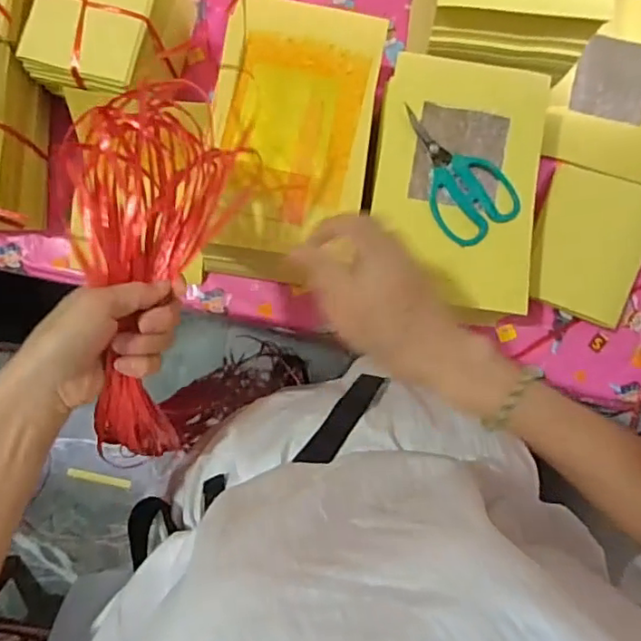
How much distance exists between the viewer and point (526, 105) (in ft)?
1.875

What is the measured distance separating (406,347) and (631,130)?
488 mm

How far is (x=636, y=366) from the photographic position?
26.87 inches

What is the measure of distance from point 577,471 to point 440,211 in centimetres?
28.0

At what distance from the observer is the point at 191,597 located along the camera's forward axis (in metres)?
0.260

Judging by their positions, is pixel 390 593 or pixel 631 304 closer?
pixel 390 593

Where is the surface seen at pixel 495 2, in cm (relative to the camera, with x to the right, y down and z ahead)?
(16.4, -30.2, 52.4)

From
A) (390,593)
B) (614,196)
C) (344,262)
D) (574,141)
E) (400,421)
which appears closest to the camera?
(390,593)

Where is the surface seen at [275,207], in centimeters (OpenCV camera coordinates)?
(-4.4, -11.3, 54.8)

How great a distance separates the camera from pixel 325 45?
0.558 metres

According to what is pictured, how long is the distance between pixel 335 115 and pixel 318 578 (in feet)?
1.415

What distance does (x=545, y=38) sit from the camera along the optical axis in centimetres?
56.0

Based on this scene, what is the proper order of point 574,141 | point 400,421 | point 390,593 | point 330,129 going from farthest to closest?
point 574,141 > point 330,129 > point 400,421 > point 390,593

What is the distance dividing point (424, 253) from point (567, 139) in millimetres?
261

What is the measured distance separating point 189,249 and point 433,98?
32.0 centimetres

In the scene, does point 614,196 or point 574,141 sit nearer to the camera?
point 614,196

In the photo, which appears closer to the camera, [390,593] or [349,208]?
[390,593]

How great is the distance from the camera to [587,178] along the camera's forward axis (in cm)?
62.9

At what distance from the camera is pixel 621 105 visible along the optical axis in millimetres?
686

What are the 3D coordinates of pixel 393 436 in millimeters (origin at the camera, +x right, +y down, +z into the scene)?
(59, 91, 484)

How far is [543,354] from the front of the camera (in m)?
0.681

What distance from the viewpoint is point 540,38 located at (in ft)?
1.831

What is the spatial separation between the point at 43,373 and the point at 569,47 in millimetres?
564
